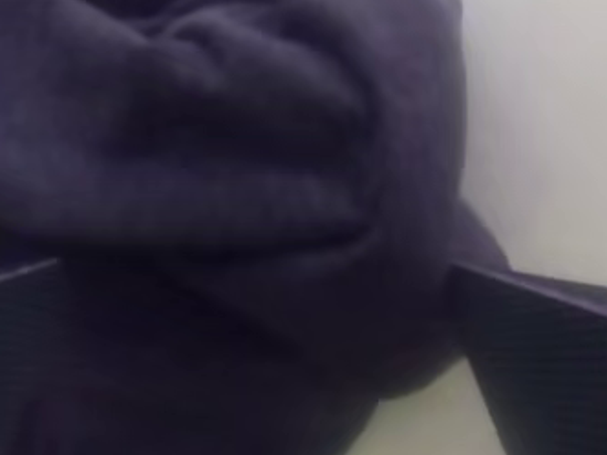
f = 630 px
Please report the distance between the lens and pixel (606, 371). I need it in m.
0.068 m

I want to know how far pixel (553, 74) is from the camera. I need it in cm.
15.9 cm

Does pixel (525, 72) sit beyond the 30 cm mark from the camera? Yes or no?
No

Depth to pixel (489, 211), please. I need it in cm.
17.1 cm

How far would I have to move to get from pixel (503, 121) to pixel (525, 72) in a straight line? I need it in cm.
1.5 cm

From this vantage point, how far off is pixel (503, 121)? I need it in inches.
6.5 in

